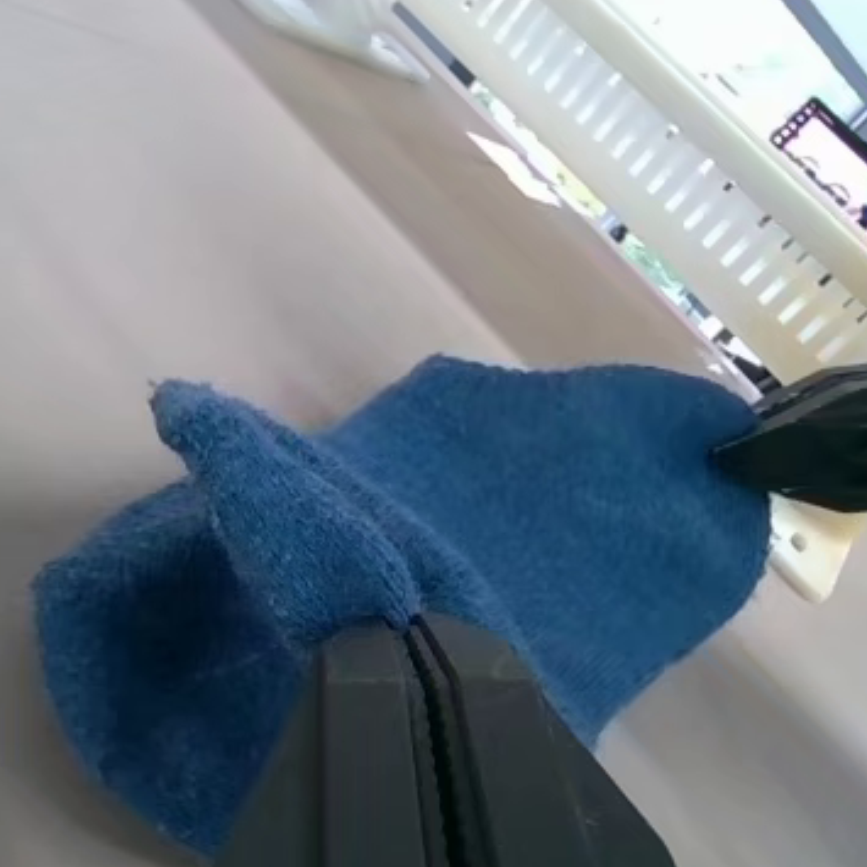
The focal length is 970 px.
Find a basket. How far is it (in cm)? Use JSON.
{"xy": [682, 181], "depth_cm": 32.8}
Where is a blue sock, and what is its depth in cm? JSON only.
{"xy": [509, 523], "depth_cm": 19.2}
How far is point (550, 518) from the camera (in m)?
0.19
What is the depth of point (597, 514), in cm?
19.6
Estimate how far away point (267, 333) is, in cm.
25.5
